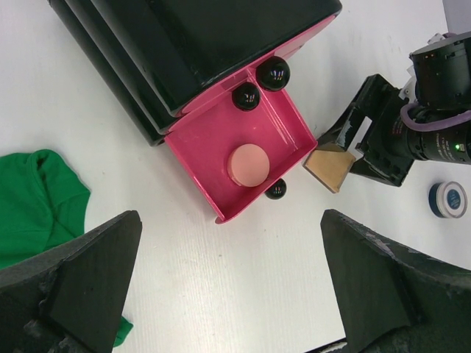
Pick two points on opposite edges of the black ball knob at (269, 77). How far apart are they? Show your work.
Physical size ≈ 2.9 cm
Endpoints: (261, 86), (286, 62)
Size in pixels = √((286 − 261)² + (86 − 62)²) = 35 px
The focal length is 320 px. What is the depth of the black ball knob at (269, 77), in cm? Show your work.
Depth = focal length × physical size ÷ size in pixels = 320 × 2.9 ÷ 35 = 26.5 cm
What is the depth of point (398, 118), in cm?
36.4
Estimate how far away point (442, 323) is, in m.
0.064
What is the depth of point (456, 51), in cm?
26.5
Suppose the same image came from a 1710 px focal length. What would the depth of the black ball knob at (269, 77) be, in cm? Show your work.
Depth = focal length × physical size ÷ size in pixels = 1710 × 2.9 ÷ 35 = 141.7 cm
